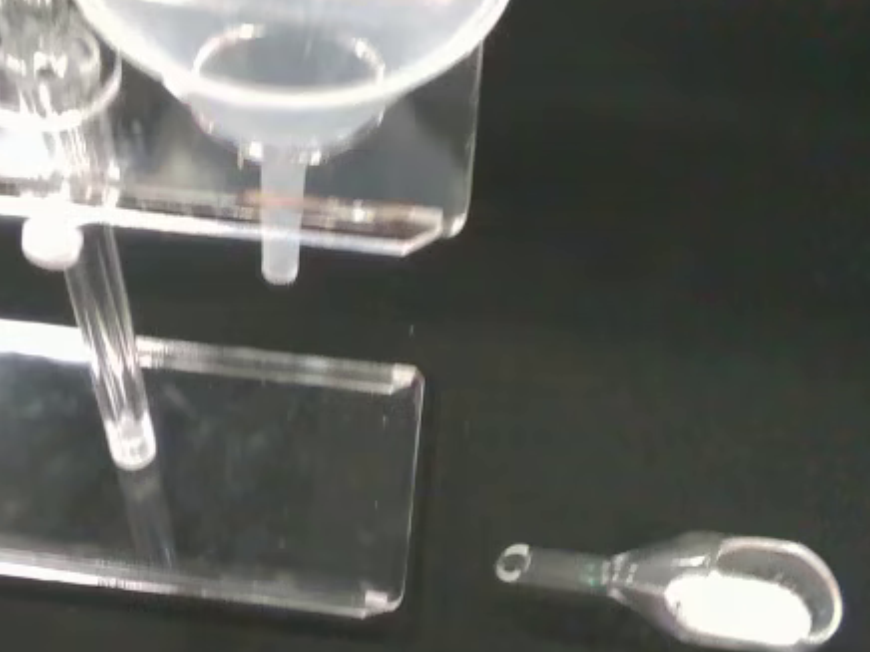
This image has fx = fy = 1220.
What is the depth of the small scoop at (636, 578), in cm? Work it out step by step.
Actual span ≈ 10.7 cm
Edges: (498, 560), (840, 606)
Apparent span = √((840 − 498)² + (606 − 560)²) = 345 px
Distance from the camera = focal length × actual span ÷ apparent span = 1220 × 10.7 ÷ 345 = 37.8 cm
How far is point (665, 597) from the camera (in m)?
0.396
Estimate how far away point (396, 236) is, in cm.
25.5
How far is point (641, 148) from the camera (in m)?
0.512
